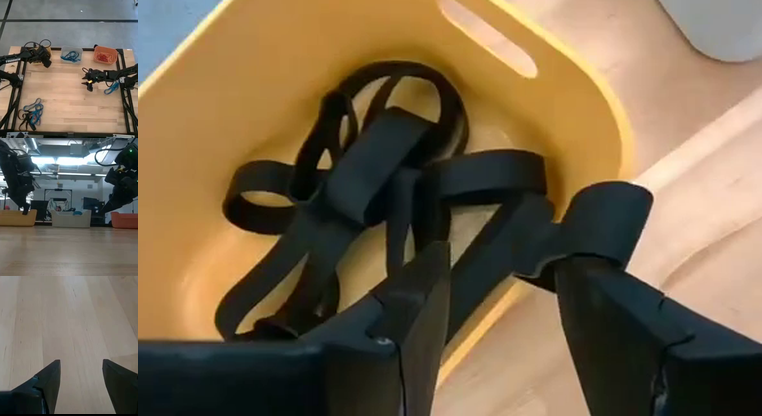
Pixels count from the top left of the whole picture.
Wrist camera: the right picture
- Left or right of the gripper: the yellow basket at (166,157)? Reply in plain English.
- The answer is left.
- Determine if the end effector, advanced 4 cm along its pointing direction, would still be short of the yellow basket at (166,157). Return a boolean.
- True
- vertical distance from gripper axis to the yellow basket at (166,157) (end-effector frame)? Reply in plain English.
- Offset is 1.4 cm up.
